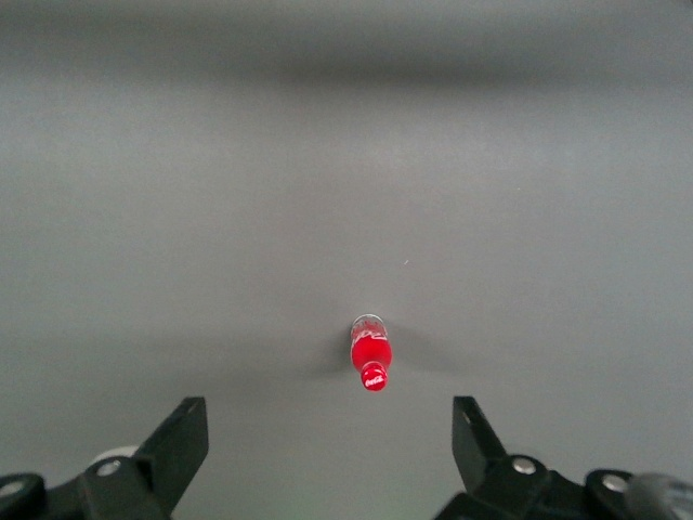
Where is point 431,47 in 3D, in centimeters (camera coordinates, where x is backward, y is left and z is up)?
(-58.5, -10.6, 28.4)

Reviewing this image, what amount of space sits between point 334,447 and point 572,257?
46.0 centimetres

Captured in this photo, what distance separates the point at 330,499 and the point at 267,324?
310mm

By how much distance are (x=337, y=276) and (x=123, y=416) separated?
1.299 ft

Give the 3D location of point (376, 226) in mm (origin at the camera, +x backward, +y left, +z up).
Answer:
(-620, -33, 43)

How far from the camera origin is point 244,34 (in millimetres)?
578

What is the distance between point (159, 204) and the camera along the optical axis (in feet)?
2.012

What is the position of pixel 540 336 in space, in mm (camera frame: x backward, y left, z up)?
(-644, -280, -119)

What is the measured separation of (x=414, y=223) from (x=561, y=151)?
0.743ft

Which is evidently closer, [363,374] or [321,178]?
[363,374]

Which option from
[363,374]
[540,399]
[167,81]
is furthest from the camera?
[540,399]

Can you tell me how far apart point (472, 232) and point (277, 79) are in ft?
1.134

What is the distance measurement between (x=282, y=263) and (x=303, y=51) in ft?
0.963

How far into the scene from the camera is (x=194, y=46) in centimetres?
57.9

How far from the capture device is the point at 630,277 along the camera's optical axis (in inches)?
24.86

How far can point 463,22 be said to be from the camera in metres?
0.579

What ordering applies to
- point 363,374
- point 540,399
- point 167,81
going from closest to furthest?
point 363,374 → point 167,81 → point 540,399

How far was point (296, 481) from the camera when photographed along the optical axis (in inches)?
27.00

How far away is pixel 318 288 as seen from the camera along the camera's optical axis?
63.2cm

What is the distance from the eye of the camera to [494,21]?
578 mm

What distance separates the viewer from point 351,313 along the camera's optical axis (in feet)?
2.091

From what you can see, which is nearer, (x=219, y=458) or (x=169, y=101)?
(x=169, y=101)

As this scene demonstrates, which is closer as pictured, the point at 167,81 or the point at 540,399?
the point at 167,81
